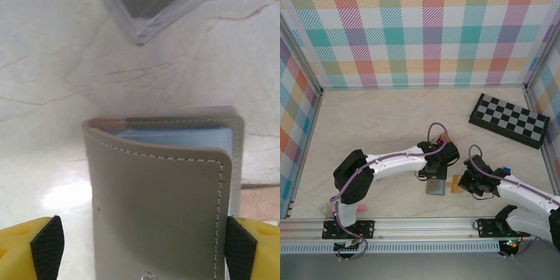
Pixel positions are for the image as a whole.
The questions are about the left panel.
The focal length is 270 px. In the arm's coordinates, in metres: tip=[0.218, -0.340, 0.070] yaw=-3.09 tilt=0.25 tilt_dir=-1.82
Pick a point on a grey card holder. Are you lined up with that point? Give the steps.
Grey card holder: at (159, 204)
Where the gripper would land: (141, 219)
Error right in the image ~ 0.006 m
Error up in the image ~ 0.008 m
Image right, in the arm's axes = (cos(yaw), sin(yaw)) = (cos(-3.09), sin(-3.09)) = (-0.999, -0.052)
Image up, in the arm's axes = (-sin(yaw), cos(yaw)) = (0.052, -0.999)
Move = error right * image right + error up * image up = 0.006 * (-0.999, -0.052) + 0.008 * (0.052, -0.999) = (-0.006, -0.008) m
Target = tip + move = (0.218, -0.340) + (-0.006, -0.008) = (0.212, -0.348) m
Distance to move = sqrt((-0.006)**2 + (-0.008)**2) = 0.010 m
Lined up (within 0.02 m)? 0.010 < 0.02, so yes
